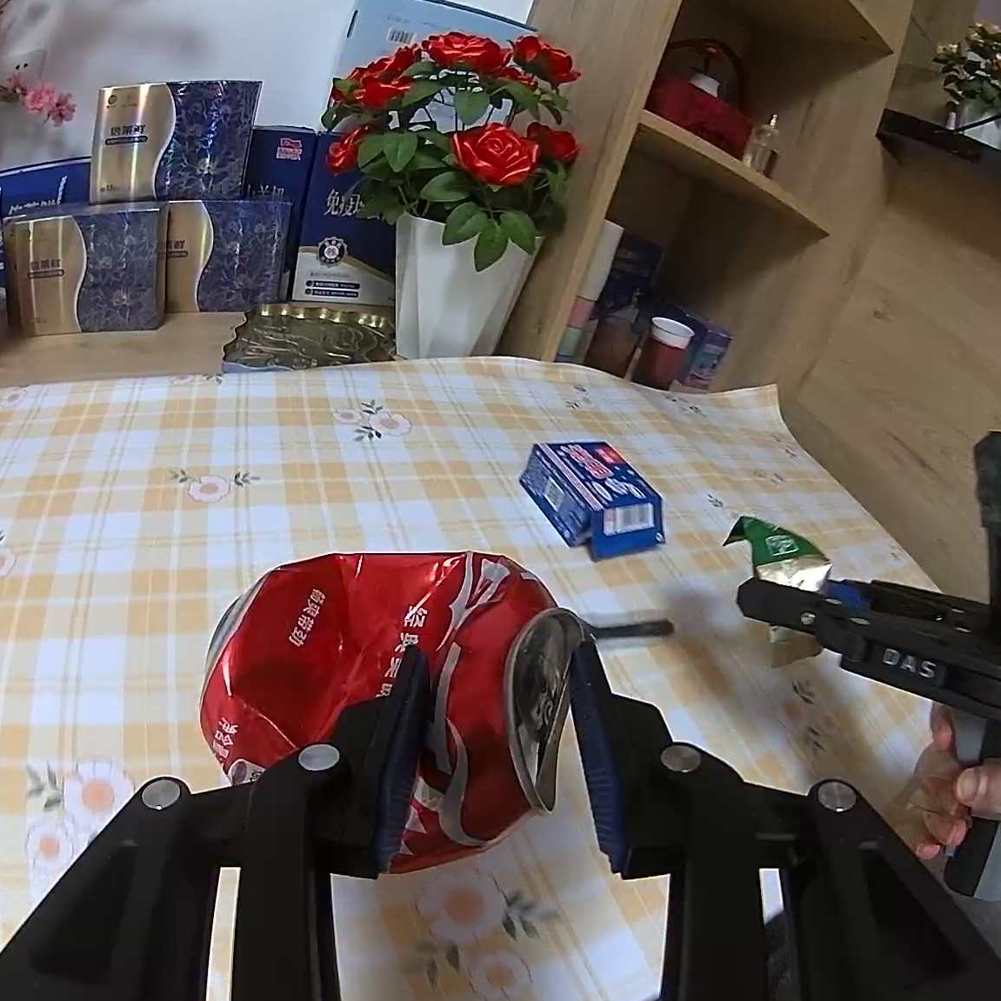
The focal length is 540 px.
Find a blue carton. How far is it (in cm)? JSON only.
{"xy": [584, 488], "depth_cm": 39.3}
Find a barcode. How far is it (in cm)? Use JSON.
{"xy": [618, 519], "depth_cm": 39.1}
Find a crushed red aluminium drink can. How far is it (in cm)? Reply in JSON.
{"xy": [318, 637], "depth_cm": 12.8}
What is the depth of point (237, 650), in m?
0.119
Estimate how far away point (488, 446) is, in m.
0.478
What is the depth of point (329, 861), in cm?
6.4
